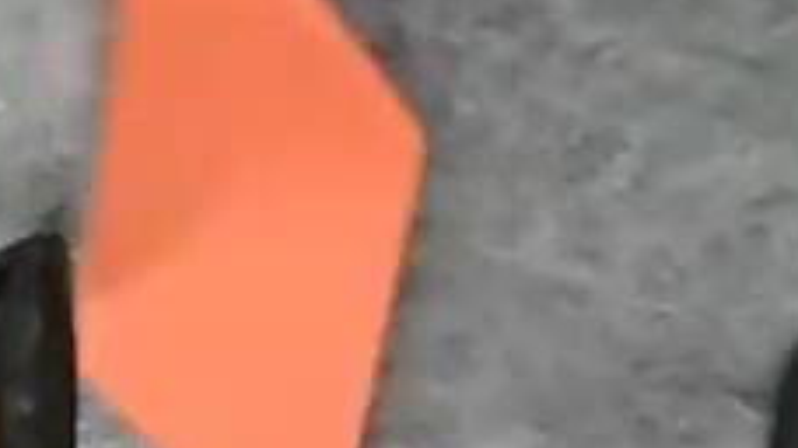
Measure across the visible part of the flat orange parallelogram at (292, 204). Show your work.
Actual size ~ 2.7 cm
Edge pixels: (97, 178), (409, 221)
Size in the image = sqrt((409 - 97)**2 + (221 - 178)**2) = 315 px
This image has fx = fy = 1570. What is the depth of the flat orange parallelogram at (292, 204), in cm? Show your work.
Distance from the camera = focal length * actual size / size in the image = 1570 * 2.7 / 315 = 13.5 cm
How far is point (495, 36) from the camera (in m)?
0.133
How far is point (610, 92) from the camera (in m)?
0.135
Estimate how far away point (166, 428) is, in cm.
14.4
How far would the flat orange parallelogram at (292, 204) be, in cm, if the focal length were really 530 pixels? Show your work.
Distance from the camera = focal length * actual size / size in the image = 530 * 2.7 / 315 = 4.5 cm
